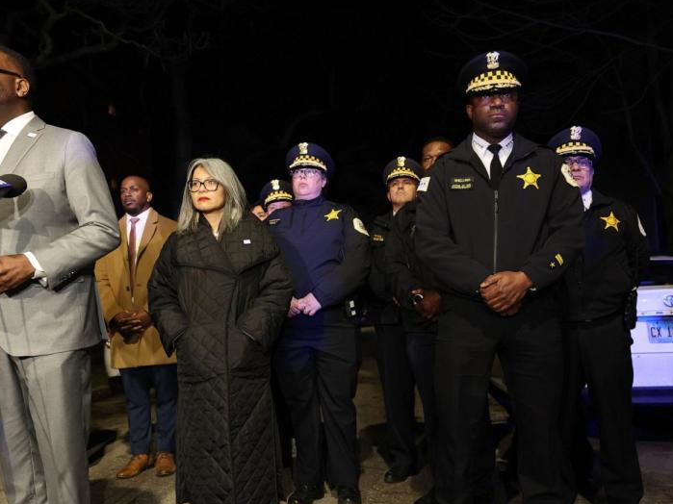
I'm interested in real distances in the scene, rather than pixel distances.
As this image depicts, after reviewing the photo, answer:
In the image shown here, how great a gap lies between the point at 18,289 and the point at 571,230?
2622 mm

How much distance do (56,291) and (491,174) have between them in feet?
7.20

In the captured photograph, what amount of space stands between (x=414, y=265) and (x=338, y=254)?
1.89ft

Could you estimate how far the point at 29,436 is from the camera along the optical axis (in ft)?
10.7

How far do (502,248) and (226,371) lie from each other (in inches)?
66.2

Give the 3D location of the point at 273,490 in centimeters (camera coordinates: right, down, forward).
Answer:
(-36, 138, 434)

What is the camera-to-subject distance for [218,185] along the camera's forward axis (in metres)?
4.61

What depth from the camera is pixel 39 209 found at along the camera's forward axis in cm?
322

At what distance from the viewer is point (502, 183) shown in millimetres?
3826

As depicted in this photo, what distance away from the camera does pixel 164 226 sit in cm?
648

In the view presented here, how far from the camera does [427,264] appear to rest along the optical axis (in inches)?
154

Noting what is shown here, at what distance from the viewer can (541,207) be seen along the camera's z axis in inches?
149

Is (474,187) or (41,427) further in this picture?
(474,187)

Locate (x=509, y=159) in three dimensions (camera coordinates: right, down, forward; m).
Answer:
(0.89, -0.48, 3.88)

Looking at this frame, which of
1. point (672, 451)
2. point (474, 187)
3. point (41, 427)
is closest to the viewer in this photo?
point (41, 427)

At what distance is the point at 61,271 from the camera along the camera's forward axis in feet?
10.1

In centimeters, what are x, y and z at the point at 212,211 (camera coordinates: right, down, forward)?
(-77, -25, 463)

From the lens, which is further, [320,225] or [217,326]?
[320,225]

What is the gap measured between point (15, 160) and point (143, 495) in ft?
9.50

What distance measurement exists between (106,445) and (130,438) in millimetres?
1042

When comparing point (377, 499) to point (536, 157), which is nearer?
point (536, 157)

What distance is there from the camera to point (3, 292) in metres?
3.04

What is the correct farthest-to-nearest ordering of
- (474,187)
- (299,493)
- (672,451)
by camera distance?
(672,451) → (299,493) → (474,187)
